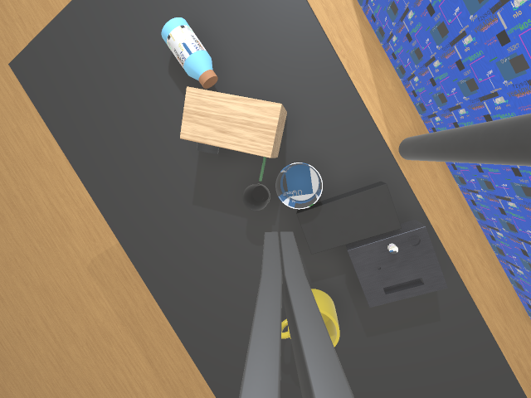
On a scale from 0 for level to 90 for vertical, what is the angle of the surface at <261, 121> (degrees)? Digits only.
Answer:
0
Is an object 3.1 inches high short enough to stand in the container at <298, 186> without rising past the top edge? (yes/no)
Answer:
no
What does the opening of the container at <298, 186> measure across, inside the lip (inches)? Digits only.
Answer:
2.8
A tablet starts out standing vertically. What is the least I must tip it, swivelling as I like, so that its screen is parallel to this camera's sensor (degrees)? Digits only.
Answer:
76
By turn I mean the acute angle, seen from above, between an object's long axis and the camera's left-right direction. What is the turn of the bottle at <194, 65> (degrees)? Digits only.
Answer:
55
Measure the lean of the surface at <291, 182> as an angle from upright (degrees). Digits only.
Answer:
90
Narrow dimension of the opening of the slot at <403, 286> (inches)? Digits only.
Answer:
0.5
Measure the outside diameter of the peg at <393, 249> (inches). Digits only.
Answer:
0.5
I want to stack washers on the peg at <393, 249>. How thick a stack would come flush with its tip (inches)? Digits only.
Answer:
0.4
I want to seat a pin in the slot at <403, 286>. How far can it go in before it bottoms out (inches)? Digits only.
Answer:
0.6
